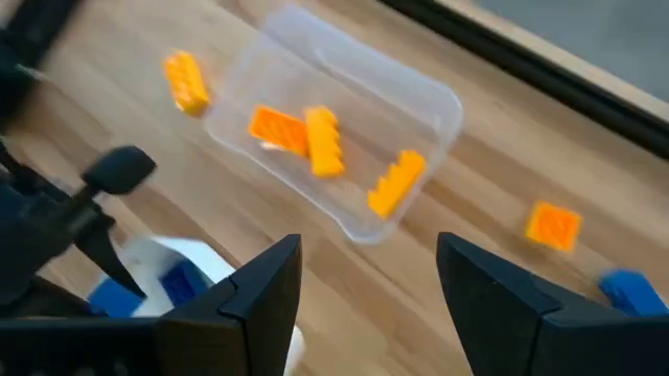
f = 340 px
<question>Should the hand be moved left or right to match up with the yellow-orange block @ (554, 226)?</question>
<answer>right</answer>
<question>Would the gripper still be short of the yellow-orange block @ (554, 226) after advancing 10 cm in the direction it points?</question>
<answer>yes</answer>
